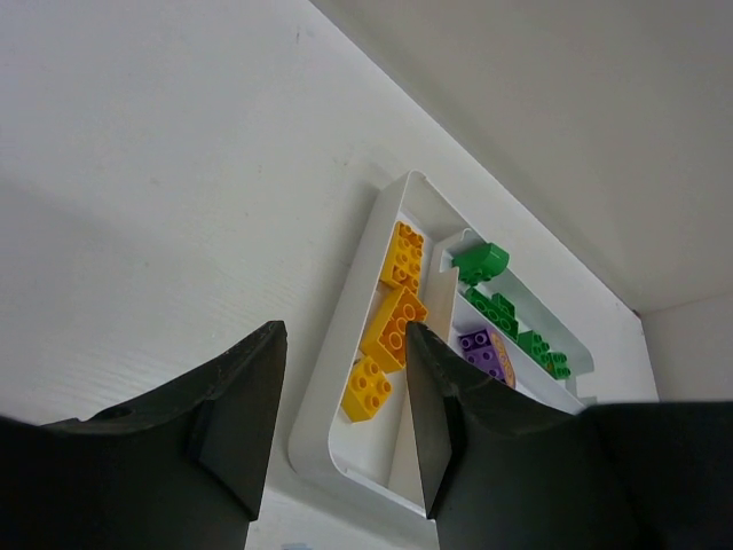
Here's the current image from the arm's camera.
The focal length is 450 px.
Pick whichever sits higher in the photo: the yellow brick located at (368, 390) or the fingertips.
The fingertips are higher in the photo.

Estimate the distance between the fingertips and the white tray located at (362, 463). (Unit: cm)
That's about 18.6 centimeters.

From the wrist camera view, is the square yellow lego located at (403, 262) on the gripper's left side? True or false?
false

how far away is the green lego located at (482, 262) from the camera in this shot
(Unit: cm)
Around 43.1 centimeters.

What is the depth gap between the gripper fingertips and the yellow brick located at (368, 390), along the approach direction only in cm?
That'd be 5.2 centimeters.

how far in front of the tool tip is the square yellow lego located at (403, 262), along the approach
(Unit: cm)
16.4 centimeters ahead.

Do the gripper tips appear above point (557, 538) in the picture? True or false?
True.

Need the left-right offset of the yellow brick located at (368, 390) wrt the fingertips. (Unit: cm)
Best guess: 0.6 centimeters right.

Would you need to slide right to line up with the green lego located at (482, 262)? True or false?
true

